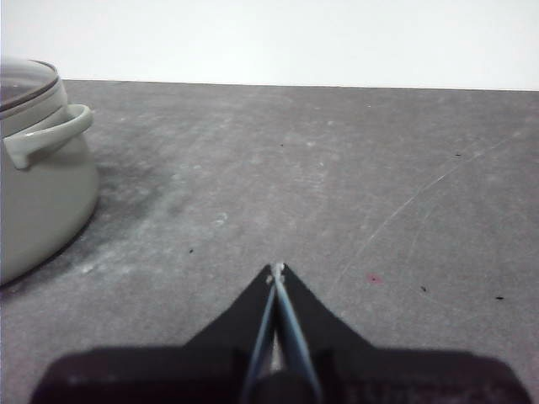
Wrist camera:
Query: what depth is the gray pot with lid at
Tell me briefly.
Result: Somewhere near 30.1 centimeters.
